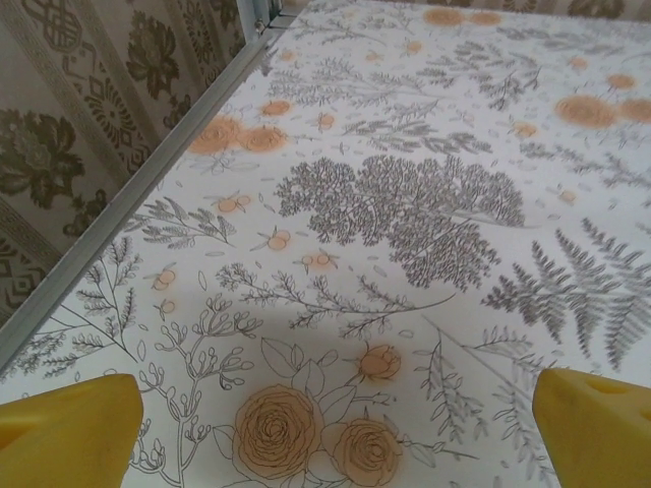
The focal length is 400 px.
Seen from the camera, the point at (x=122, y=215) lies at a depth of 0.270 meters.
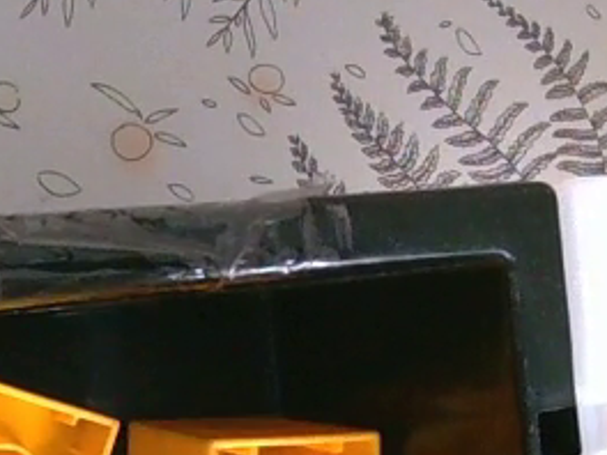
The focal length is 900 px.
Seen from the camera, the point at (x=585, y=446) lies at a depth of 0.129 meters.
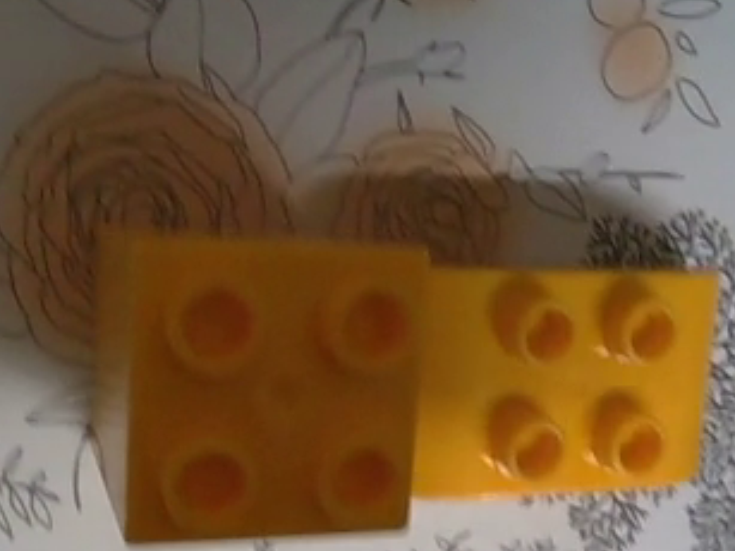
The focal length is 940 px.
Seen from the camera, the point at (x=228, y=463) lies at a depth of 0.093 meters.
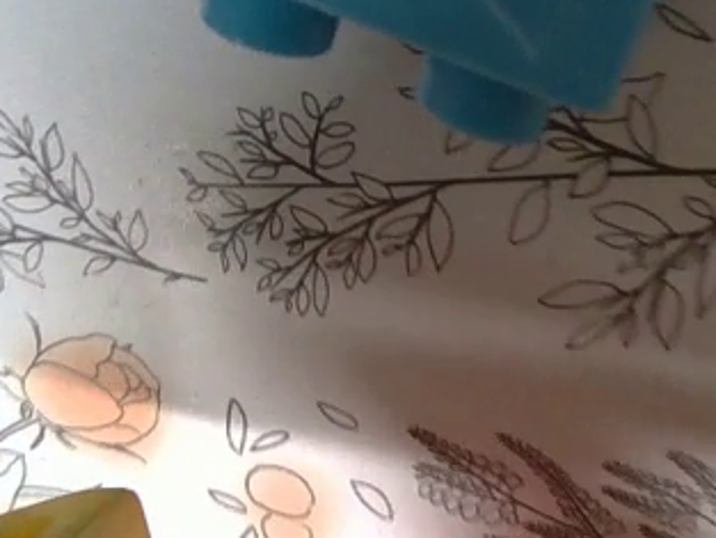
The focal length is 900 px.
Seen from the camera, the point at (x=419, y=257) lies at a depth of 0.094 meters.
